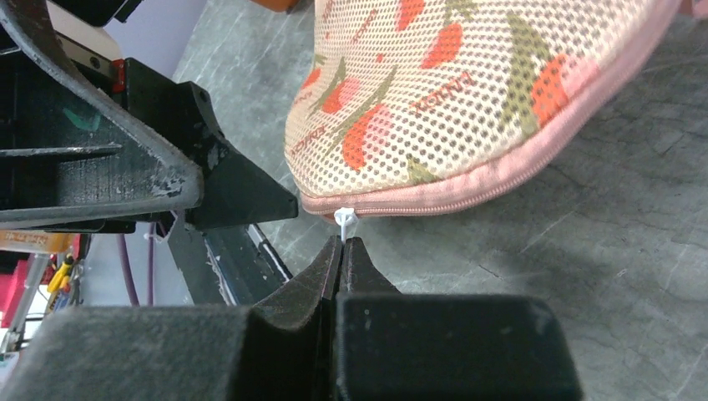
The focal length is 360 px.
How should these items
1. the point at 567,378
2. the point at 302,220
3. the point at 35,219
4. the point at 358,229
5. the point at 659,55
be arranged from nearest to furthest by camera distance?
the point at 567,378 → the point at 35,219 → the point at 659,55 → the point at 358,229 → the point at 302,220

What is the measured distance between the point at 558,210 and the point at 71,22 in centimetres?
26.6

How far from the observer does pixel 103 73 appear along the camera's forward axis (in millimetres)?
193

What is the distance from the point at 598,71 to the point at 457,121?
0.04m

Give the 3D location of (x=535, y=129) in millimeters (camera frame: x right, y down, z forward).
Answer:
(52, -21, 107)

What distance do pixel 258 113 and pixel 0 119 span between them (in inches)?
11.00

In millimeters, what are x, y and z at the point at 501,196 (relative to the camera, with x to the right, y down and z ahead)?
(76, -1, 195)

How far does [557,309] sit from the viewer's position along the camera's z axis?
164 mm

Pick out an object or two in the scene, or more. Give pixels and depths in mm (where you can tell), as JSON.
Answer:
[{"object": "pink zipper", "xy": [501, 174], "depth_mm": 112}, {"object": "mesh laundry bag", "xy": [467, 83]}]

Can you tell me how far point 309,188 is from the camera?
0.480 feet

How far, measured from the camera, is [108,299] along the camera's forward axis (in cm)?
60.2

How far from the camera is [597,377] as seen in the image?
14.8 cm

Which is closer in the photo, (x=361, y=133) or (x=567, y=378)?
(x=567, y=378)

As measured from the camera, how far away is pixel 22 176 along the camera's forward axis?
13.4cm

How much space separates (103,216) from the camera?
12.8 centimetres

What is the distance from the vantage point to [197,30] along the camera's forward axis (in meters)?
0.63

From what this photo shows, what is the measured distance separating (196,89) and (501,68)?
204 millimetres

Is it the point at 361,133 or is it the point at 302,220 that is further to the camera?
the point at 302,220
